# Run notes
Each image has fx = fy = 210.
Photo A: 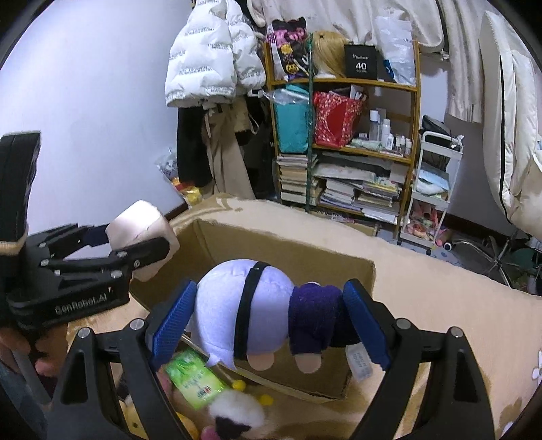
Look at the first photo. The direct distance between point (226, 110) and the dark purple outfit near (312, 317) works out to 107.0 cm.
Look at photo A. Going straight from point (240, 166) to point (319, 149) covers 42.9 cm.
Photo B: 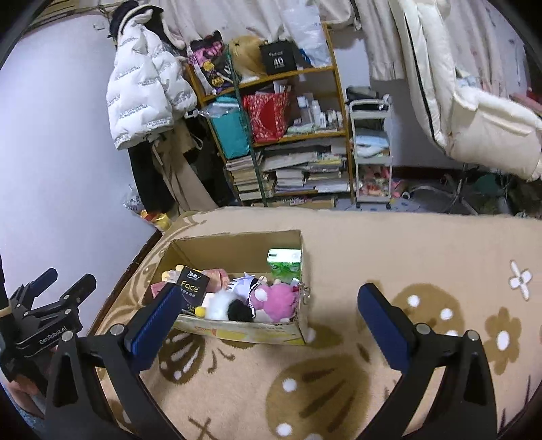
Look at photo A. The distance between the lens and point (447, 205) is 67.7 cm.
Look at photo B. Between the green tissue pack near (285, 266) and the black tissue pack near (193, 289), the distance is 14.3 cm.
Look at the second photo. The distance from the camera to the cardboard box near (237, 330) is 24.9 cm.
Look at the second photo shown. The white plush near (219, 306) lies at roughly 25.2 cm from the camera.
